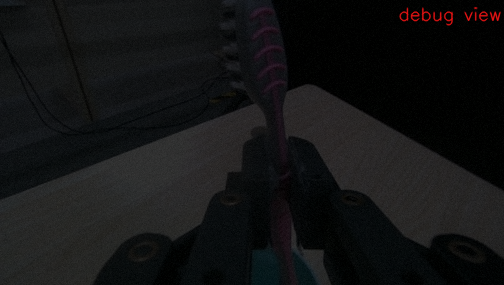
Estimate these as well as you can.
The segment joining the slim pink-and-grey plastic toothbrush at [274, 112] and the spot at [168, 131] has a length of 146.8 centimetres.
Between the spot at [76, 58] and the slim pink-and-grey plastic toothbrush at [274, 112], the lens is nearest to the slim pink-and-grey plastic toothbrush at [274, 112].
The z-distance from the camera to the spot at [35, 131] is 126.0 centimetres.
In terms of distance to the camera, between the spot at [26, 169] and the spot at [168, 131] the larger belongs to the spot at [168, 131].
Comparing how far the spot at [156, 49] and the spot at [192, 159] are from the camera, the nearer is the spot at [192, 159].
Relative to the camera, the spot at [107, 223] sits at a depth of 29.7 centimetres.
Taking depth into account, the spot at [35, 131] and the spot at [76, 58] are 43.0 centimetres apart.
